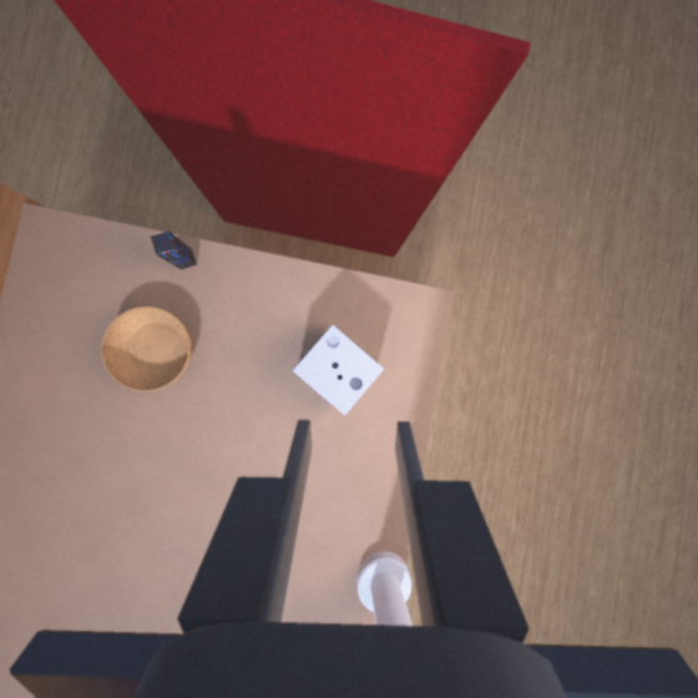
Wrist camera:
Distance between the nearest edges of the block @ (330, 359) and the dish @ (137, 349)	0.167 m
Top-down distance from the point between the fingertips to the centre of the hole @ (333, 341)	0.053 m
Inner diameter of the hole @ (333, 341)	0.021 m
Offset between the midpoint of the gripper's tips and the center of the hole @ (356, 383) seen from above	0.033 m
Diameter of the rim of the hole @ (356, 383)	0.020 m
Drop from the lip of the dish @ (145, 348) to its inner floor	0.029 m
